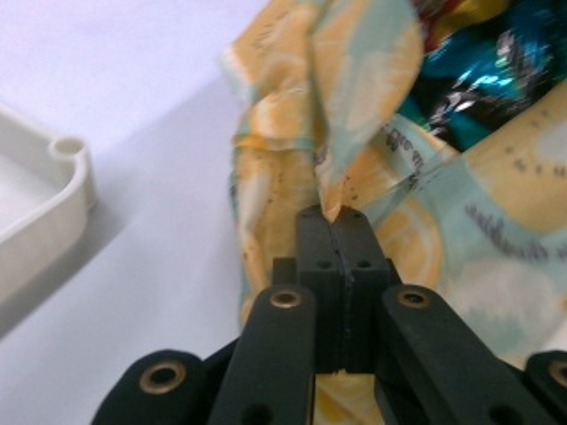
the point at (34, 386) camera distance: 15.0 centimeters
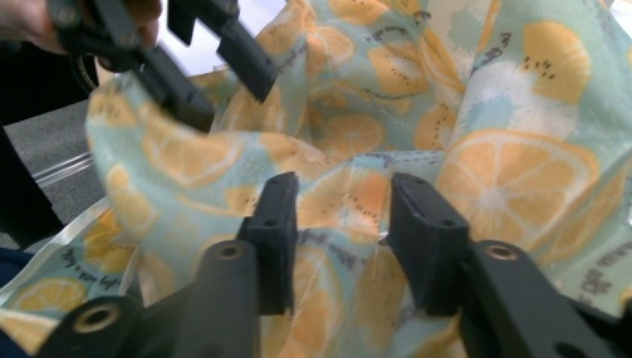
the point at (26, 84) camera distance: 115.2 centimeters
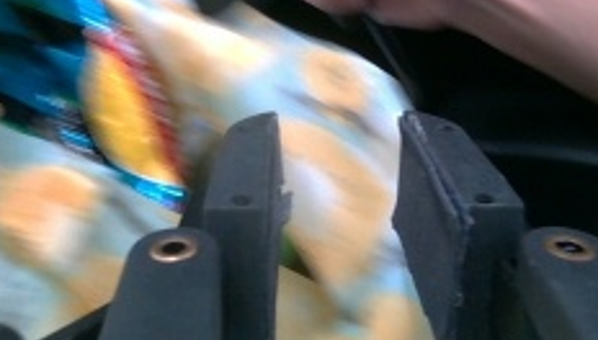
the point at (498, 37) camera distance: 34.1 centimeters
